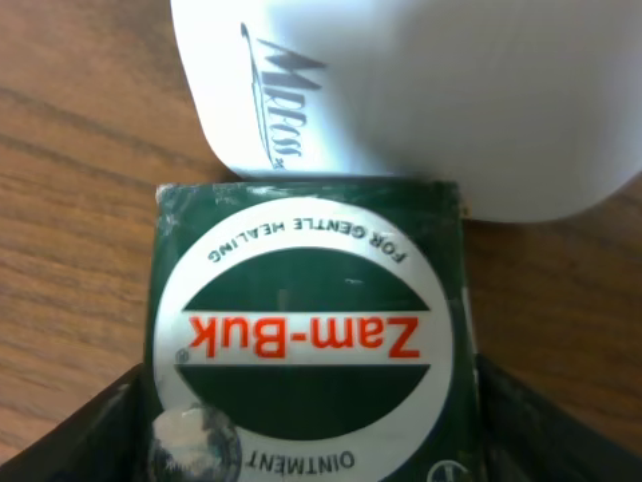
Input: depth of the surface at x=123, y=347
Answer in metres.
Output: Approximately 0.10 metres.
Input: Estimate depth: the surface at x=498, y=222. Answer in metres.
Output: Approximately 0.11 metres.
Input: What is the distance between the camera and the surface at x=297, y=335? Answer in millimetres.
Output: Approximately 80 millimetres.
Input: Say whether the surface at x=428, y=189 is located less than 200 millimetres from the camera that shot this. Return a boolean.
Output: True
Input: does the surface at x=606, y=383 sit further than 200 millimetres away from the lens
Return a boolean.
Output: False
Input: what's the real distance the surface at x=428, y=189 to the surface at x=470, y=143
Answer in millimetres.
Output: Approximately 12 millimetres.
